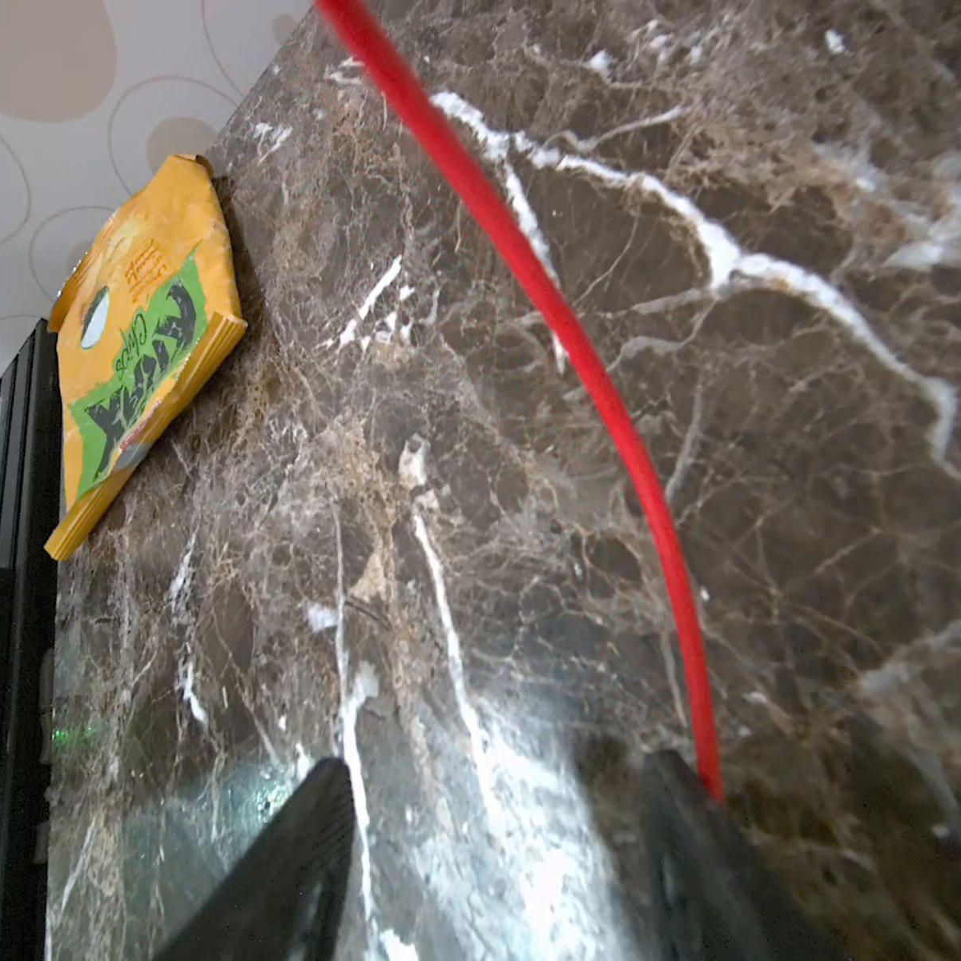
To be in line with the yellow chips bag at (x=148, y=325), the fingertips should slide 7.1 inches left.
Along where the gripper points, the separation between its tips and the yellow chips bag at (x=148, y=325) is 8.9 inches.
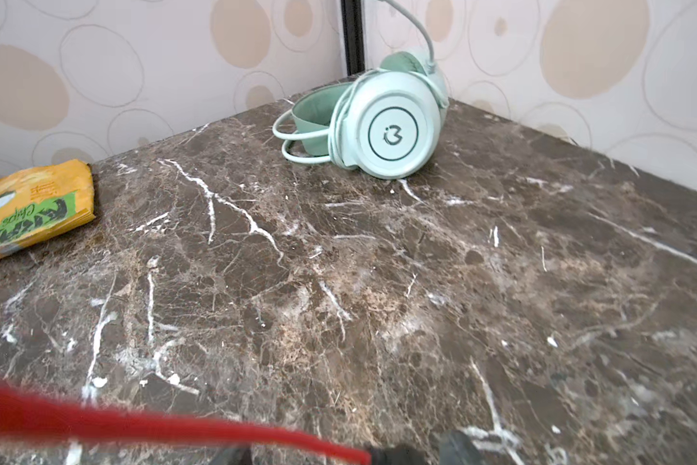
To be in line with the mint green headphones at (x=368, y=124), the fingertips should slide 1.0 inches right.
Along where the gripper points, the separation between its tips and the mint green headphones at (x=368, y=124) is 11.5 inches.
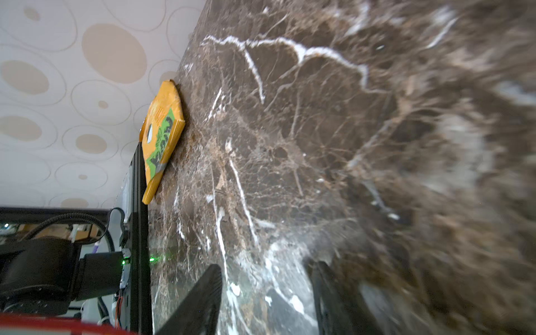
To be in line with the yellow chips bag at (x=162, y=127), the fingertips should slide 7.1 inches left.
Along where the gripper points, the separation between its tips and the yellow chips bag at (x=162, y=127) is 10.4 inches.
